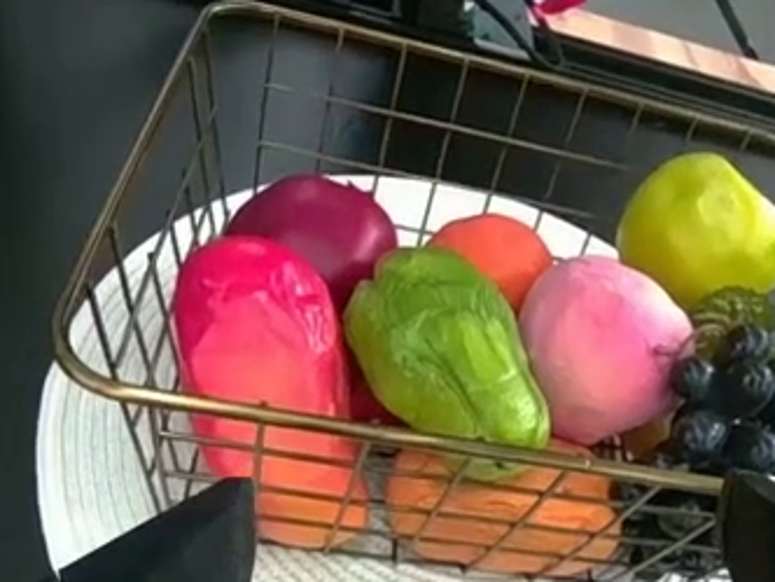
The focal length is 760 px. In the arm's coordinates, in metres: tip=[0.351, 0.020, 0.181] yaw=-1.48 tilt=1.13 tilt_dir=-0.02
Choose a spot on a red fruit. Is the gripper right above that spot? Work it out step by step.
Red fruit: at (255, 326)
Where the gripper would land: below the image
Offset right in the image ≈ -0.052 m
Offset up in the image ≈ 0.136 m
Image right, in the arm's axes = (cos(yaw), sin(yaw)) = (cos(-1.48), sin(-1.48)) = (0.091, -0.996)
Image up, in the arm's axes = (-sin(yaw), cos(yaw)) = (0.996, 0.091)
Move = offset right × image right + offset up × image up = -0.052 × (0.091, -0.996) + 0.136 × (0.996, 0.091) = (0.131, 0.064) m
Target = tip + move = (0.351, 0.020) + (0.131, 0.064) = (0.482, 0.084) m
Distance to move = √(0.131² + 0.064²) = 0.146 m
Lined up (within 0.02 m)? 0.146 ≥ 0.02, so no
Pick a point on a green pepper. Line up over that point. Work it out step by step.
Green pepper: at (442, 344)
Where the gripper would land: below the image
Offset right in the image ≈ 0.013 m
Offset up in the image ≈ 0.128 m
Image right, in the arm's axes = (cos(yaw), sin(yaw)) = (cos(-1.48), sin(-1.48)) = (0.091, -0.996)
Image up, in the arm's axes = (-sin(yaw), cos(yaw)) = (0.996, 0.091)
Move = offset right × image right + offset up × image up = 0.013 × (0.091, -0.996) + 0.128 × (0.996, 0.091) = (0.129, -0.001) m
Target = tip + move = (0.351, 0.020) + (0.129, -0.001) = (0.480, 0.019) m
Distance to move = √(0.129² + (-0.001)²) = 0.129 m
Lined up before moving (within 0.02 m)? 0.129 ≥ 0.02, so no
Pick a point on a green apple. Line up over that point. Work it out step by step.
Green apple: at (701, 225)
Where the gripper would land: below the image
Offset right in the image ≈ 0.119 m
Offset up in the image ≈ 0.204 m
Image right, in the arm's axes = (cos(yaw), sin(yaw)) = (cos(-1.48), sin(-1.48)) = (0.091, -0.996)
Image up, in the arm's axes = (-sin(yaw), cos(yaw)) = (0.996, 0.091)
Move = offset right × image right + offset up × image up = 0.119 × (0.091, -0.996) + 0.204 × (0.996, 0.091) = (0.214, -0.100) m
Target = tip + move = (0.351, 0.020) + (0.214, -0.100) = (0.565, -0.080) m
Distance to move = √(0.214² + (-0.100)²) = 0.236 m
Lined up before moving (within 0.02 m)? 0.236 ≥ 0.02, so no
